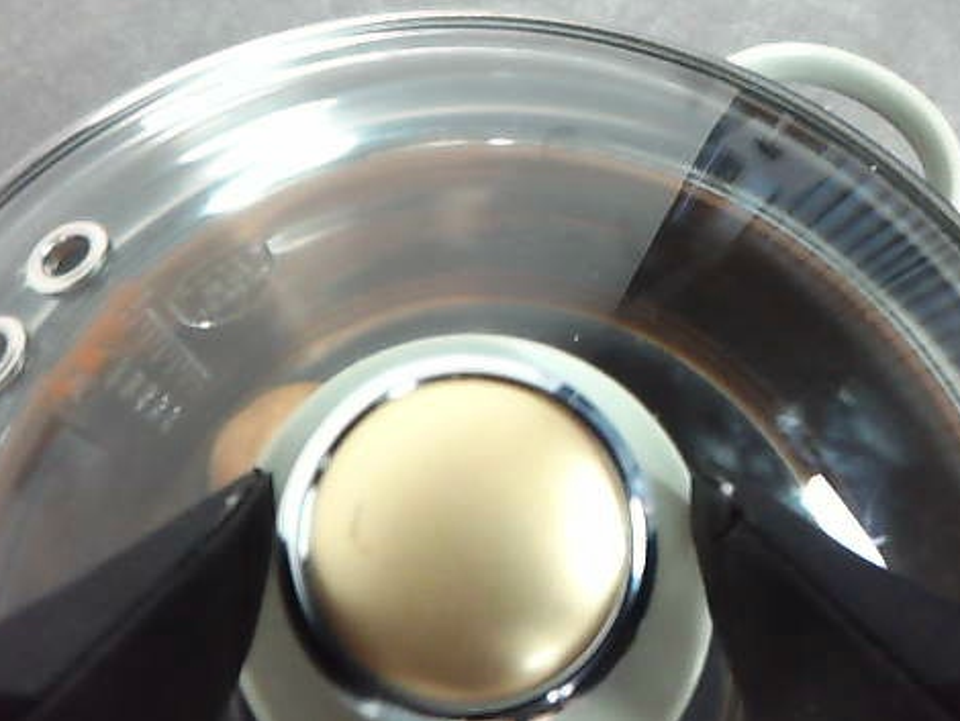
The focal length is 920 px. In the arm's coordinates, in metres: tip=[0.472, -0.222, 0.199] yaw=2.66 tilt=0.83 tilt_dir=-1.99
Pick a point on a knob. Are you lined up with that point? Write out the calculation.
Knob: pixel (464, 542)
Going straight down, the gripper lands at: (482, 497)
Gap right in the image ≈ -0.002 m
Gap up in the image ≈ -0.010 m
Image right, in the arm's axes = (cos(yaw), sin(yaw)) = (cos(2.66), sin(2.66)) = (-0.886, 0.463)
Image up, in the arm's axes = (-sin(yaw), cos(yaw)) = (-0.463, -0.886)
Move = gap right × image right + gap up × image up = -0.002 × (-0.886, 0.463) + (-0.010) × (-0.463, -0.886) = (0.006, 0.008) m
Goal = tip + move = (0.472, -0.222) + (0.006, 0.008) = (0.478, -0.214) m
Length of the move = √(0.006² + 0.008²) = 0.010 m
Lined up (within 0.02 m)? 0.010 < 0.02, so yes
